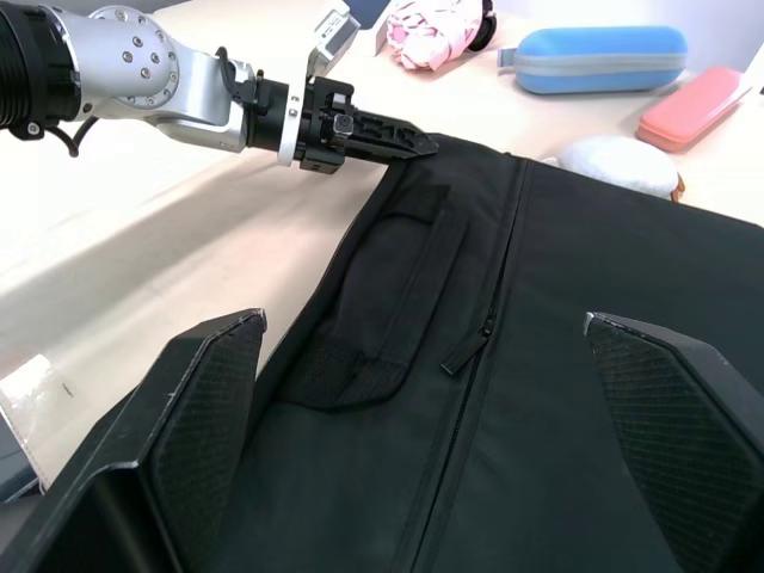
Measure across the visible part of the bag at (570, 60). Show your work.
Physical span ≈ 21.5 cm
Endpoints: (499, 63), (686, 56)
Span in the image = √((686 - 499)² + (63 - 56)²) = 187 px
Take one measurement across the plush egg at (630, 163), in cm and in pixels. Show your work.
Physical span ≈ 10.3 cm
Endpoints: (569, 145), (678, 177)
Span in the image = √((678 - 569)² + (177 - 145)²) = 114 px
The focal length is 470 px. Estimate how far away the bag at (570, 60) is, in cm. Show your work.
Depth = focal length · physical span / span in the image = 470 · 21.5 / 187 = 54.0 cm
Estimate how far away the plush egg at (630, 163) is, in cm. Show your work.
Depth = focal length · physical span / span in the image = 470 · 10.3 / 114 = 42.5 cm
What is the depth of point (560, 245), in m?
0.33
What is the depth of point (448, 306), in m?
0.28
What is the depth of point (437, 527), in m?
0.21
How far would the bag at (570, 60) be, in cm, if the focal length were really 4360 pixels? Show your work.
Depth = focal length · physical span / span in the image = 4360 · 21.5 / 187 = 501.3 cm
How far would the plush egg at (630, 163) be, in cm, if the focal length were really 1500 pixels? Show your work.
Depth = focal length · physical span / span in the image = 1500 · 10.3 / 114 = 135.5 cm
